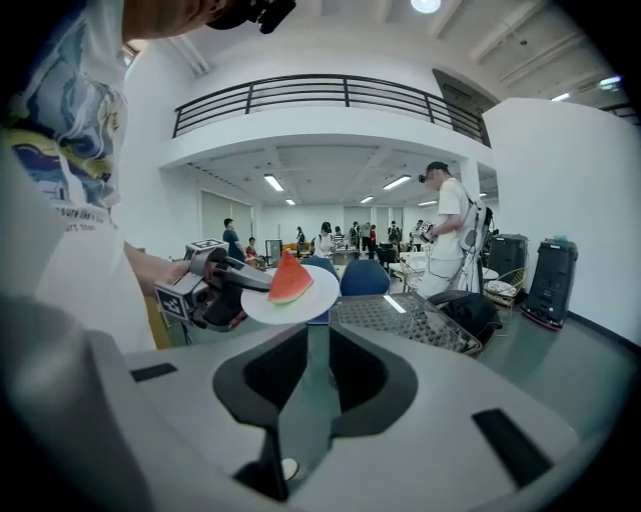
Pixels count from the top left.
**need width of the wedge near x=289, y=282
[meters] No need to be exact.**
Around 0.05 m

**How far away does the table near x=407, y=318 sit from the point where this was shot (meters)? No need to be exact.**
Around 0.72 m

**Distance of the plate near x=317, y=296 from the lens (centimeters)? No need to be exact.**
Around 22 cm

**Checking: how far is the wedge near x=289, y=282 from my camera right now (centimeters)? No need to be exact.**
Around 22 cm

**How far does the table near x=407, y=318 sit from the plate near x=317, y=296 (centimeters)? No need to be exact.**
Around 75 cm

